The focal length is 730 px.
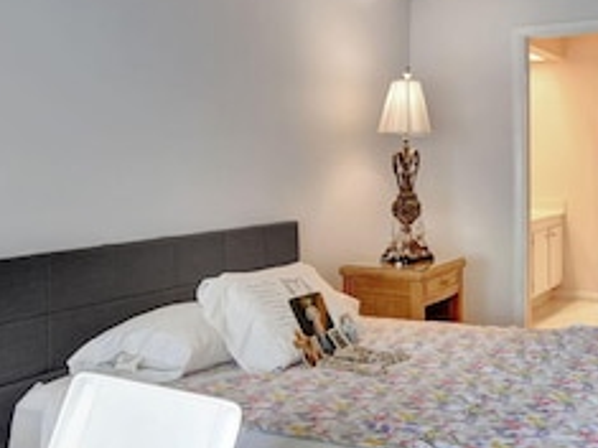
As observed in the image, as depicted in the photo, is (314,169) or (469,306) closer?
(314,169)

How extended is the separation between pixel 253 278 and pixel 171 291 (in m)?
0.43

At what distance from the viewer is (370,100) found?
15.0ft

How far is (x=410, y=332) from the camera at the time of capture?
3.17 m

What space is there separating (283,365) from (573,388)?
1.04 m

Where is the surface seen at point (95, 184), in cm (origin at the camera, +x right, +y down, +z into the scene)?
(-76, -17, 309)

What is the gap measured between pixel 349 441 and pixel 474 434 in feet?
1.09

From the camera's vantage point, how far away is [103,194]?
312cm

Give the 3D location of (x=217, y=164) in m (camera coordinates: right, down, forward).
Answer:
(-0.35, -0.29, 3.58)

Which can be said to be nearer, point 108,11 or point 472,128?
point 108,11

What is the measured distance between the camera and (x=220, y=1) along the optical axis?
3.51m

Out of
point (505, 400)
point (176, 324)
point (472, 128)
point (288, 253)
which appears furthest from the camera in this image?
point (472, 128)

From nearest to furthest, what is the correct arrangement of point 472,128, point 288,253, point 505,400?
point 505,400, point 288,253, point 472,128

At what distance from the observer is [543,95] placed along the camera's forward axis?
6333 millimetres

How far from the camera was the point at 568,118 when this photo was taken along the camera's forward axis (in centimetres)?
632

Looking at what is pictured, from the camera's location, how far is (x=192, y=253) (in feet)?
11.1

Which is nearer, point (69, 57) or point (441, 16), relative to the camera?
point (69, 57)

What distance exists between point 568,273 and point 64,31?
4994 millimetres

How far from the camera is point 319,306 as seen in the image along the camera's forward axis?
9.91ft

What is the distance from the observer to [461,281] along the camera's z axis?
463cm

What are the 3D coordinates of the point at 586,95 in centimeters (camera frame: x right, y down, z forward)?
(262, -116, 622)

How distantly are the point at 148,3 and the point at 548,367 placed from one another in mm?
2188

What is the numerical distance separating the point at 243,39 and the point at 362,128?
1.14m
